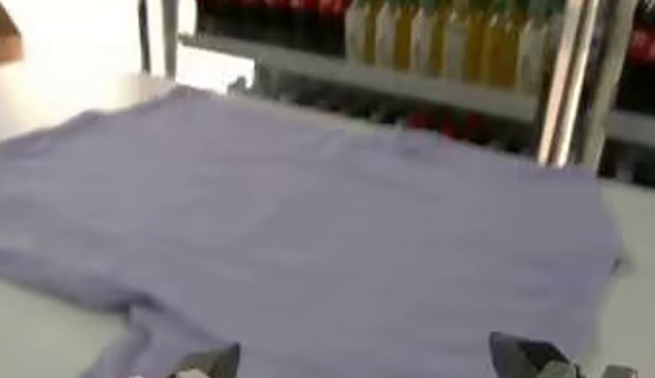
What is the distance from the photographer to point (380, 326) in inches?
12.74

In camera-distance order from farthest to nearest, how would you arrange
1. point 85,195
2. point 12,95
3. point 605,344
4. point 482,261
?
point 12,95, point 85,195, point 482,261, point 605,344

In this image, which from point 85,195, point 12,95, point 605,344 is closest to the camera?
point 605,344

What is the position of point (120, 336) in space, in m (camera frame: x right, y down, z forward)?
(-0.103, 0.073, 0.319)

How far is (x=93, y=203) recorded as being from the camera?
0.43 m

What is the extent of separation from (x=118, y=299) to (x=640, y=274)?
29.1 centimetres

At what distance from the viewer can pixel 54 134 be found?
1.722ft

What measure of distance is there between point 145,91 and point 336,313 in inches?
14.47

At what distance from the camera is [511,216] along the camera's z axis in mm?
411

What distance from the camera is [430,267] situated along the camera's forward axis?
1.203 feet

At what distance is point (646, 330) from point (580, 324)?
0.03 metres

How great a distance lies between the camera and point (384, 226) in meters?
0.40

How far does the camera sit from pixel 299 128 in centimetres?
53.8

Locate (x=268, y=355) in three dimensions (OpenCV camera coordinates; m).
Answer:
(-0.028, 0.080, 0.306)

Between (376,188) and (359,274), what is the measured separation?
99mm

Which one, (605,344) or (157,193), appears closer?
(605,344)

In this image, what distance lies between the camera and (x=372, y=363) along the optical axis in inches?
11.86

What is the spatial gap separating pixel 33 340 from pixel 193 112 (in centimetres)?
28.7

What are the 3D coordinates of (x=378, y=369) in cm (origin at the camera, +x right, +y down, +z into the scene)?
(2.4, 8.5, 29.7)

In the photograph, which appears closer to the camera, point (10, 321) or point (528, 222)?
point (10, 321)

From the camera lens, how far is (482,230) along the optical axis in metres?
0.40

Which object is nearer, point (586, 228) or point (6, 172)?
point (586, 228)

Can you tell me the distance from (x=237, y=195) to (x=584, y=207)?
0.23 m
